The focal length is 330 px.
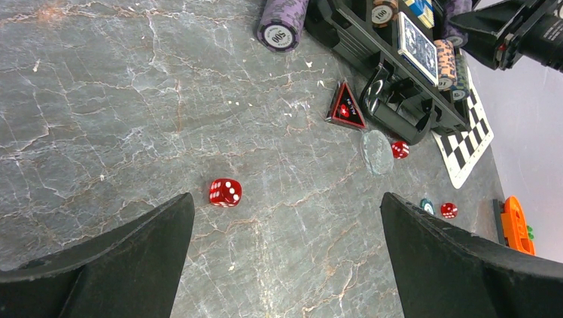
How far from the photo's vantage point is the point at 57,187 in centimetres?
18.1

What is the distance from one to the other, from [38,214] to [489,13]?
21.50 inches

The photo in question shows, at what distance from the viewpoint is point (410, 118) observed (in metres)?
0.454

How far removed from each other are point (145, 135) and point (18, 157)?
0.223ft

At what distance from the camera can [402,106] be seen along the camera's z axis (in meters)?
0.444

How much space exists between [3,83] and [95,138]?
5.1 centimetres

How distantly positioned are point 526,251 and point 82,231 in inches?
29.74

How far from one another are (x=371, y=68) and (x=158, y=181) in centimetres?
28.8

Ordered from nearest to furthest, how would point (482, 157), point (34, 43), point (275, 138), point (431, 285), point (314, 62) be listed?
point (431, 285)
point (34, 43)
point (275, 138)
point (314, 62)
point (482, 157)

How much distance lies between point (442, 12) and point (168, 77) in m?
0.502

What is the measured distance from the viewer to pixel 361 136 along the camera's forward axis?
390mm

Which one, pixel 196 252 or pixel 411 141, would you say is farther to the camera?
pixel 411 141

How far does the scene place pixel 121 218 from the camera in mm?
198

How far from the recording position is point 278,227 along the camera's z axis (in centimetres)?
27.4

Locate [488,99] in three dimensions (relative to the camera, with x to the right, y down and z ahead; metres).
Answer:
(0.505, -0.145, 0.772)

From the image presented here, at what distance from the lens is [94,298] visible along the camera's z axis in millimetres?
74

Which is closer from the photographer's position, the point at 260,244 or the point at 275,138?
the point at 260,244

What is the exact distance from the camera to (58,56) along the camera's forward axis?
19.7 centimetres

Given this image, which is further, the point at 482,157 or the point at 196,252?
the point at 482,157

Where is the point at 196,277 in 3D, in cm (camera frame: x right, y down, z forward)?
(-5.7, 8.0, 21.9)

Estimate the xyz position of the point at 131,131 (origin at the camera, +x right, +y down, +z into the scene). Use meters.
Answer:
(-0.098, -0.018, 0.214)

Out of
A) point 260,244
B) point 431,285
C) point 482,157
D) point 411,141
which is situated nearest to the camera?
point 431,285

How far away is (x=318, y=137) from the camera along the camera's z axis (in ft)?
1.106
